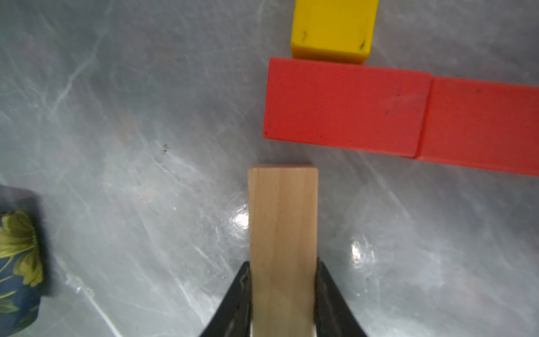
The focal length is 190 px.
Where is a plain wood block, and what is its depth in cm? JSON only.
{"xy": [283, 186], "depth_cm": 7.7}
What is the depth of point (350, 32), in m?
0.069
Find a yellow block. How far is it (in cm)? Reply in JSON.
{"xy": [334, 25], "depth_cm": 6.9}
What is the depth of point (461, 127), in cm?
7.0
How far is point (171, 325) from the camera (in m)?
0.108
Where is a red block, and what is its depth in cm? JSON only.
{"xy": [351, 107], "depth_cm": 7.1}
